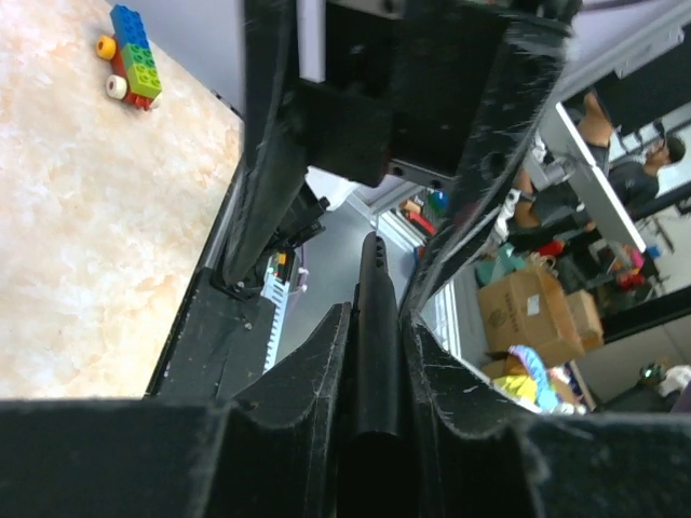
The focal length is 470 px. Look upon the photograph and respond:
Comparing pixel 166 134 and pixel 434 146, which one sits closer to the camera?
pixel 434 146

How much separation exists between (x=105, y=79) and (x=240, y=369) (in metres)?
0.409

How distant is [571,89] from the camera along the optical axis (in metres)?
0.784

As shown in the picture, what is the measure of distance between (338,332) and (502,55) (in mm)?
103

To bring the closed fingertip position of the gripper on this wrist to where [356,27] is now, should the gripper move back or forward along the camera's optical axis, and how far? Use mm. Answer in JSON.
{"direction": "forward", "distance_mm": 37}

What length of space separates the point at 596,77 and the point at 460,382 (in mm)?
858

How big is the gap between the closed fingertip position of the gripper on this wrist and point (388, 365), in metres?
0.045

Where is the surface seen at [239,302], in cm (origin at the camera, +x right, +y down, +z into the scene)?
(-13.5, 5.6, 60.7)

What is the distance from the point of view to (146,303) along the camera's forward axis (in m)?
0.515

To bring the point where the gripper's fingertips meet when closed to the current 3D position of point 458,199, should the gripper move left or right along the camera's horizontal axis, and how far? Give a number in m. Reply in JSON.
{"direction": "right", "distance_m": 0.032}

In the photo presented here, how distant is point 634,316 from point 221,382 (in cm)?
436.5

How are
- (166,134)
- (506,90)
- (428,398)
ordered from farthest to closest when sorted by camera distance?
1. (166,134)
2. (506,90)
3. (428,398)

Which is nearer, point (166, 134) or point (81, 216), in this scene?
point (81, 216)

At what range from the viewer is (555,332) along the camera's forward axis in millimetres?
2740

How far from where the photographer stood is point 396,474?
3.33 inches

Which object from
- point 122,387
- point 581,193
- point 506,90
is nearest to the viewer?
point 506,90

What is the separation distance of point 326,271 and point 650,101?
0.672m

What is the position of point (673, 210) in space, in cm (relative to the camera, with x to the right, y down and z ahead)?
(304.1, -44.7, 411.4)

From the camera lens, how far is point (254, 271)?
0.636 meters

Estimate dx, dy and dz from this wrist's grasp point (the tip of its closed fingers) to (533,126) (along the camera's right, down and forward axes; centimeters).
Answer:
(5.5, -6.5, 0.6)

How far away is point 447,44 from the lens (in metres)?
0.163

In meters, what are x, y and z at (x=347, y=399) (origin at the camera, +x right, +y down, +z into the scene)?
(0.000, 0.030, 0.100)

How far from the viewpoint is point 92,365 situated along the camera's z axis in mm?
445

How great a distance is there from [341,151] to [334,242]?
2.018ft

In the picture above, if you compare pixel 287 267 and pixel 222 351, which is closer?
pixel 222 351

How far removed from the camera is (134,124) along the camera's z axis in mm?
615

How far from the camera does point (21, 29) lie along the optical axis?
55.4 centimetres
